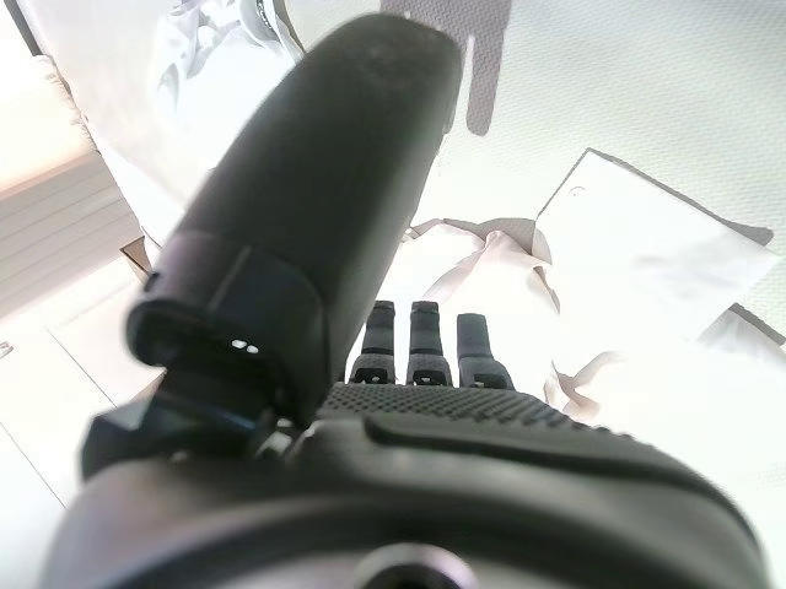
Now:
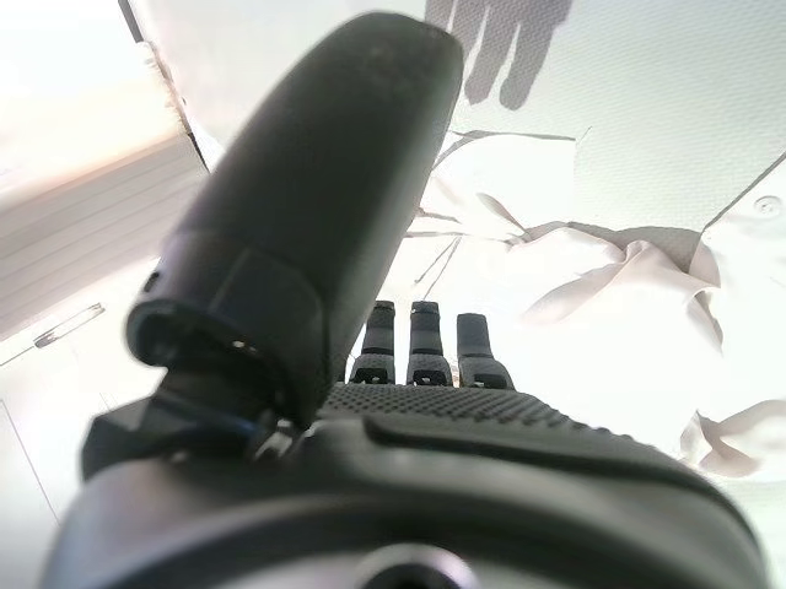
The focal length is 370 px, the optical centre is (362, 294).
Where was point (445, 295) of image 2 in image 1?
hidden
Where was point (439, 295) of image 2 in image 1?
hidden
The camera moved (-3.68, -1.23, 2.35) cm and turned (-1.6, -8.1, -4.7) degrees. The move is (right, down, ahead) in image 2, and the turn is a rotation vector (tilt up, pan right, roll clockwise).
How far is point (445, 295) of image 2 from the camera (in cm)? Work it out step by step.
Match in image 1: hidden, so can't triangulate
Depth ≈ 44.4 cm
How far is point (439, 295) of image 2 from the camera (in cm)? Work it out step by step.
Match in image 1: hidden, so can't triangulate
Depth ≈ 45.3 cm
